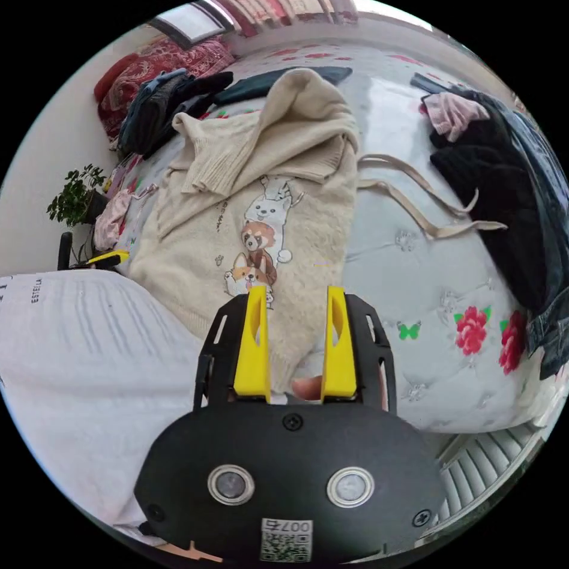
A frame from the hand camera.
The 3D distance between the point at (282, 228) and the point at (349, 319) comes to seven inches.
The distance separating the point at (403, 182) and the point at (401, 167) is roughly one inch.
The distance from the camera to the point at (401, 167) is seven inches.
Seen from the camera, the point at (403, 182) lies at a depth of seven inches.
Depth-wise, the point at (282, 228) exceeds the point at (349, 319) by six inches.
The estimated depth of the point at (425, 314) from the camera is seven inches.
